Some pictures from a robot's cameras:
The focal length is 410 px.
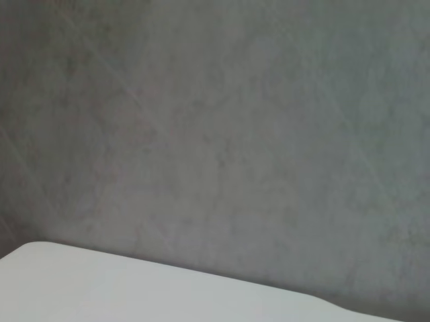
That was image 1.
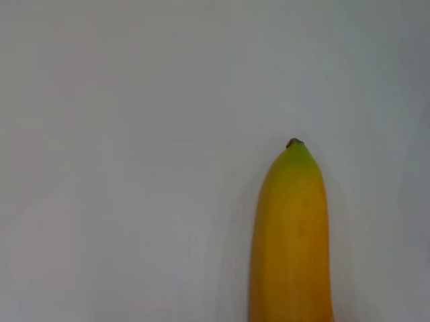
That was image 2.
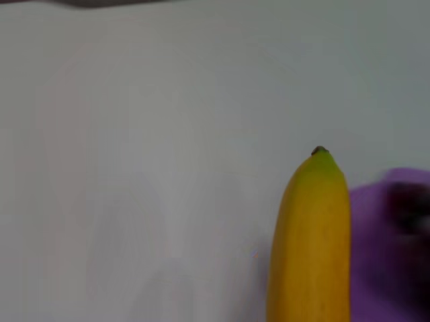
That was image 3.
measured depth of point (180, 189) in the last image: 35.4 centimetres
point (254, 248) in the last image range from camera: 33.6 centimetres
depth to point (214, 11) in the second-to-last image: 31.3 centimetres
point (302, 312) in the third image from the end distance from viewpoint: 50.4 centimetres
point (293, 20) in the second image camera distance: 30.6 centimetres
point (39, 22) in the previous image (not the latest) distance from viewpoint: 32.0 centimetres
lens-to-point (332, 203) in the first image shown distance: 51.4 centimetres
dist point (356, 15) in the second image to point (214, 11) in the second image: 10.5 centimetres
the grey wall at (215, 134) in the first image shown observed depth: 51.1 centimetres
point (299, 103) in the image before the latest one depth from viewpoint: 27.5 centimetres
